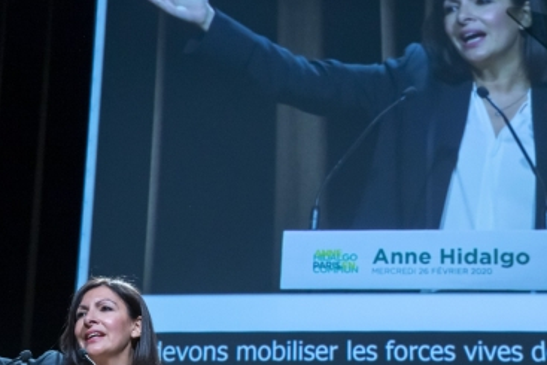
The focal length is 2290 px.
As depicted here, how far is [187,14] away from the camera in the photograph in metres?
9.06

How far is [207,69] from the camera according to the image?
350 inches

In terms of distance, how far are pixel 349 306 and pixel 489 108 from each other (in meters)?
0.98

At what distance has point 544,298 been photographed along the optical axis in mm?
7771

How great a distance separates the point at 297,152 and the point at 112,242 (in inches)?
30.0

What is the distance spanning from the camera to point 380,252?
8.06 metres

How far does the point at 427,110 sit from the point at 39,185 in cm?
168

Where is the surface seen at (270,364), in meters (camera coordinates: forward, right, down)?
(7.87, -0.01, 0.62)

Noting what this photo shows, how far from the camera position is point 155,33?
9040 millimetres

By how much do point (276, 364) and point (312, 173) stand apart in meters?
0.89

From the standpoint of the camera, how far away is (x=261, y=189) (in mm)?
8479

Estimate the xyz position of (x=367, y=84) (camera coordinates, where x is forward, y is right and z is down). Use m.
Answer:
(8.63, 0.35, -0.37)

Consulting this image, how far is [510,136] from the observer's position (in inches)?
325

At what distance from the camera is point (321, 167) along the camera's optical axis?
27.7 ft

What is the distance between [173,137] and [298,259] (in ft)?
2.84

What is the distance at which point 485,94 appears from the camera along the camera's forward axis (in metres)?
8.40

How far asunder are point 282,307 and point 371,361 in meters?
0.42

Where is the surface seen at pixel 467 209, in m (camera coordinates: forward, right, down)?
(8.09, 0.68, 0.09)
